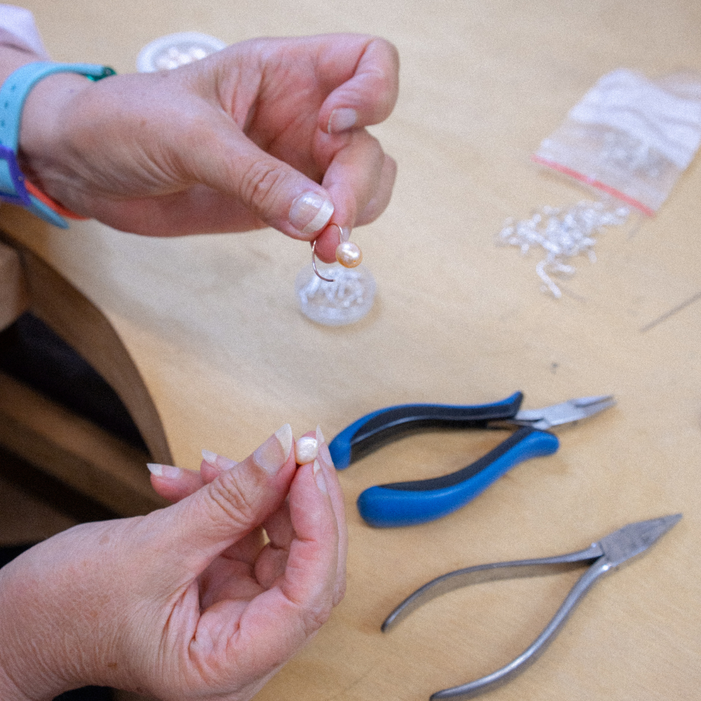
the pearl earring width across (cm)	1.7
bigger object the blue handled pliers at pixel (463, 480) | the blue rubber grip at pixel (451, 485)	blue handled pliers
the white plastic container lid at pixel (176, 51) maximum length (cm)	4.7
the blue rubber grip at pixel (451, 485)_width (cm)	1.3
